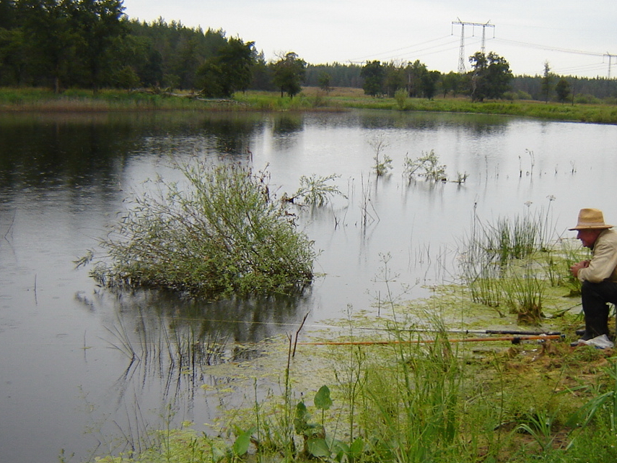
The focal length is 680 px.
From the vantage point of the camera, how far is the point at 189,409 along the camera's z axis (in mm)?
5971

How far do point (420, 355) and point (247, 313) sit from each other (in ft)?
13.5

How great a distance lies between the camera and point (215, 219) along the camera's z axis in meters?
9.65

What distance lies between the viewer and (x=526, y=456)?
12.4ft

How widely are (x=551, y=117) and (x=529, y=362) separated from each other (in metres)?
67.4

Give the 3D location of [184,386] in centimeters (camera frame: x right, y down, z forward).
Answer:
(-116, 145, 646)

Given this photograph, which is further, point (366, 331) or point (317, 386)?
point (366, 331)

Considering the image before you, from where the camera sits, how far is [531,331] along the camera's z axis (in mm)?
7390

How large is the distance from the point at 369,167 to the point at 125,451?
2010 cm

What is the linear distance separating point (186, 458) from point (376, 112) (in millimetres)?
67566

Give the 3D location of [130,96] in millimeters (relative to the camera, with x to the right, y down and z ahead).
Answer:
(-14366, -10950, 56653)

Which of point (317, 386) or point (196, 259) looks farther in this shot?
point (196, 259)

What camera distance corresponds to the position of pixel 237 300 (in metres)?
9.29

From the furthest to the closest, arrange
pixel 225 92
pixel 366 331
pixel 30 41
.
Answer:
pixel 225 92, pixel 30 41, pixel 366 331

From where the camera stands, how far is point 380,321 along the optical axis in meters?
8.21

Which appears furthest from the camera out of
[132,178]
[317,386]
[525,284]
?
[132,178]

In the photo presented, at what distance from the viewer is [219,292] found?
9.52 meters

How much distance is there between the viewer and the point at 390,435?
14.3ft

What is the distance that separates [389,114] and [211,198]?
193 feet

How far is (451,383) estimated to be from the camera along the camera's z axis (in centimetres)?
436

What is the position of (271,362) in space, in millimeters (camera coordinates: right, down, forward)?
(-372, 1331, 6983)

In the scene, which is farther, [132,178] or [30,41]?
[30,41]

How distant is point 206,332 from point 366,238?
6.03 metres
